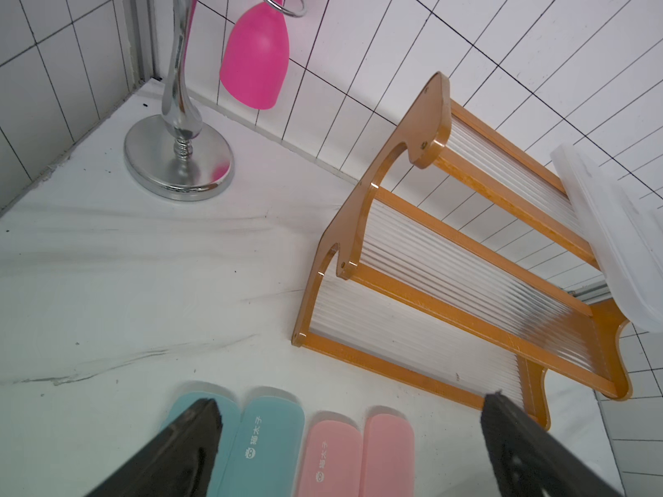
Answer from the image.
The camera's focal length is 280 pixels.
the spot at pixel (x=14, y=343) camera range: 28.3 centimeters
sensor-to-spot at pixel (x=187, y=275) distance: 37.8 centimeters
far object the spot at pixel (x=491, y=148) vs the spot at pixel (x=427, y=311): the spot at pixel (x=427, y=311)
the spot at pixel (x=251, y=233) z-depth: 44.5 centimeters
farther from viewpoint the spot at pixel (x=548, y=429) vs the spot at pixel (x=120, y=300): the spot at pixel (x=548, y=429)
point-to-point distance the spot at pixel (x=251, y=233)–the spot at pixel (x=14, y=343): 26.9 centimeters
